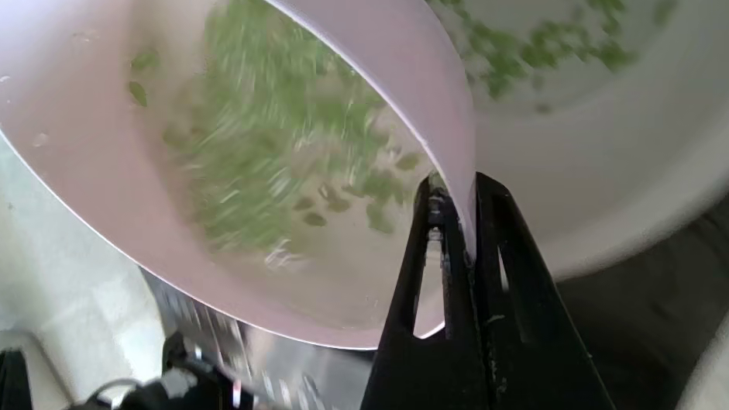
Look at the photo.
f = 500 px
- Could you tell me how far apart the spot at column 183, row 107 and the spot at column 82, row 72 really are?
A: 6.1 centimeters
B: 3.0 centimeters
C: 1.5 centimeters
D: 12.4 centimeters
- B
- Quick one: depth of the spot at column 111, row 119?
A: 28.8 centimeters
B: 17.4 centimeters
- B
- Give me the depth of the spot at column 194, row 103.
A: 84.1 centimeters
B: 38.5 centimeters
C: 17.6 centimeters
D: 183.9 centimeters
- C
